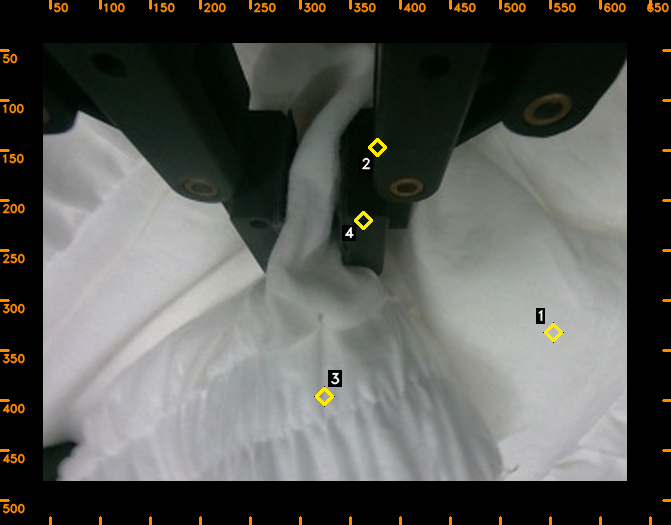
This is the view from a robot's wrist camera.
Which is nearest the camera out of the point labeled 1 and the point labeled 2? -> point labeled 2
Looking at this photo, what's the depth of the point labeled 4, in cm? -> 8
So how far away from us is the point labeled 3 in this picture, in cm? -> 10
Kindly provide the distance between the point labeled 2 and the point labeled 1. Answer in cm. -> 9
